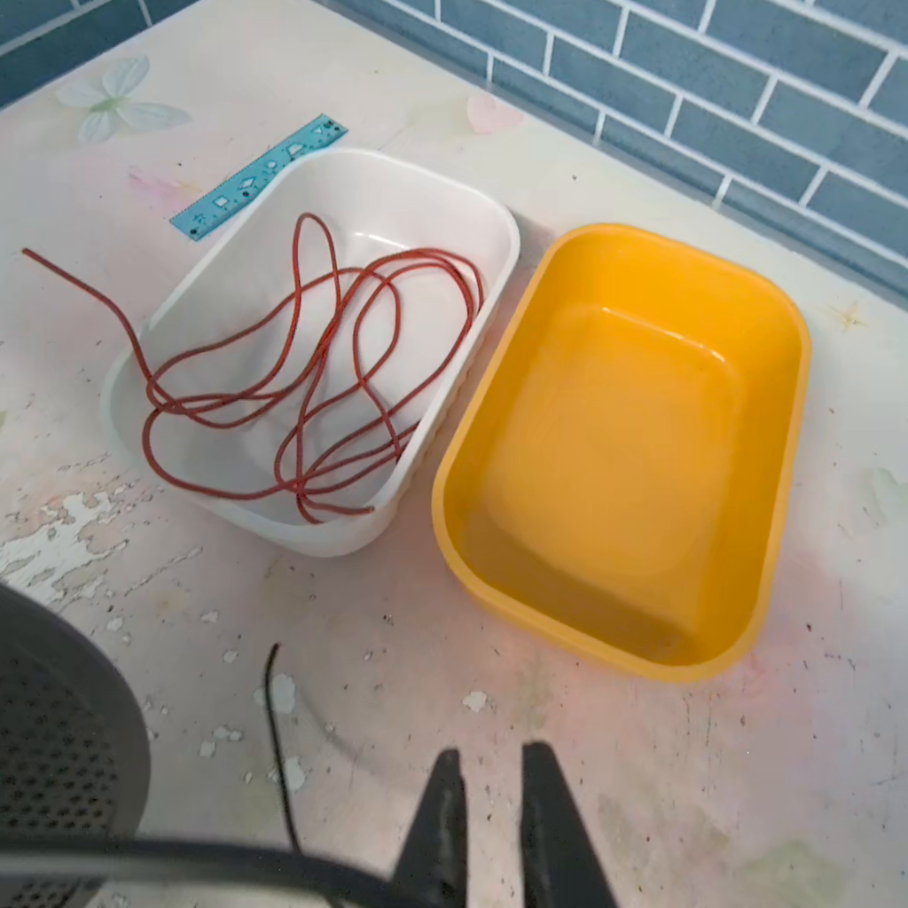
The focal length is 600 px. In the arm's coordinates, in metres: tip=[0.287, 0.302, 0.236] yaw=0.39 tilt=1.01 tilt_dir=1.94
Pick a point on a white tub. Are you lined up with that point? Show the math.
White tub: at (500, 246)
Spot straight below the gripper: (464, 807)
Gap right in the picture: about 0.020 m
Gap up in the picture: about 0.294 m
Picture right, in the arm's axes = (cos(yaw), sin(yaw)) = (cos(0.39), sin(0.39)) = (0.925, 0.380)
Picture up, in the arm's axes = (-sin(yaw), cos(yaw)) = (-0.380, 0.925)
Move = gap right * picture right + gap up * picture up = 0.020 * (0.925, 0.380) + 0.294 * (-0.380, 0.925) = (-0.093, 0.280) m
Target = tip + move = (0.287, 0.302) + (-0.093, 0.280) = (0.194, 0.582) m
Distance to move = sqrt((-0.093)^2 + 0.280^2) = 0.295 m
Lined up (within 0.02 m)? 0.295 >= 0.02, so no
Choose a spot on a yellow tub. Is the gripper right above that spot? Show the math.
Yellow tub: at (615, 448)
Spot straight below the gripper: (464, 807)
Gap right in the picture: about 0.094 m
Gap up in the picture: about 0.182 m
Picture right, in the arm's axes = (cos(yaw), sin(yaw)) = (cos(0.39), sin(0.39)) = (0.925, 0.380)
Picture up, in the arm's axes = (-sin(yaw), cos(yaw)) = (-0.380, 0.925)
Move = gap right * picture right + gap up * picture up = 0.094 * (0.925, 0.380) + 0.182 * (-0.380, 0.925) = (0.018, 0.204) m
Target = tip + move = (0.287, 0.302) + (0.018, 0.204) = (0.305, 0.506) m
Distance to move = sqrt(0.018^2 + 0.204^2) = 0.205 m
Lined up (within 0.02 m)? 0.205 >= 0.02, so no
